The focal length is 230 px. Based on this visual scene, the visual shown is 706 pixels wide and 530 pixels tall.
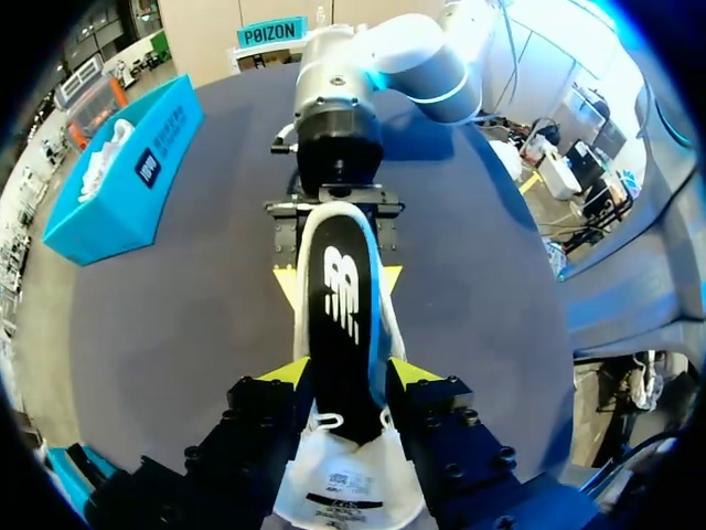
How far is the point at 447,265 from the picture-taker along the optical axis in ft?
0.905

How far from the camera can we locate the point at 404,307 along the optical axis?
254mm

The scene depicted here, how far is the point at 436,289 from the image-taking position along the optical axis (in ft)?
0.865

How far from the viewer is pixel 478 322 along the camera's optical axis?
25.0cm

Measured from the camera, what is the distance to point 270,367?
0.736 feet

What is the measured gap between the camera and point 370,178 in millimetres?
199

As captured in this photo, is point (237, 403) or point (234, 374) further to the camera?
point (234, 374)

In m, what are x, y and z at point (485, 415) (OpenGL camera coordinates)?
(0.163, -0.175, -0.207)

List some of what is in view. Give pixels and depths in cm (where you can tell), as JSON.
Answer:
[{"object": "insole", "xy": [340, 320], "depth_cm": 15.4}, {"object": "tongue", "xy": [344, 486]}]

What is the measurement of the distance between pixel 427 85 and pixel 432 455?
314 millimetres

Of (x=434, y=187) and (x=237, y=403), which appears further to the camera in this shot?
(x=434, y=187)

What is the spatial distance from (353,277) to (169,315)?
25.9 centimetres

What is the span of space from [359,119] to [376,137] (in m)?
0.019

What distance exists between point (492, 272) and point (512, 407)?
188 mm

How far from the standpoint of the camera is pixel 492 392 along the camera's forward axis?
21.8cm

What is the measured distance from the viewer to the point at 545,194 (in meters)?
1.413

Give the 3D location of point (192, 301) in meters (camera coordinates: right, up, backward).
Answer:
(-0.200, -0.040, -0.243)

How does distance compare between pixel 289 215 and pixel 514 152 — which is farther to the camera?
pixel 514 152
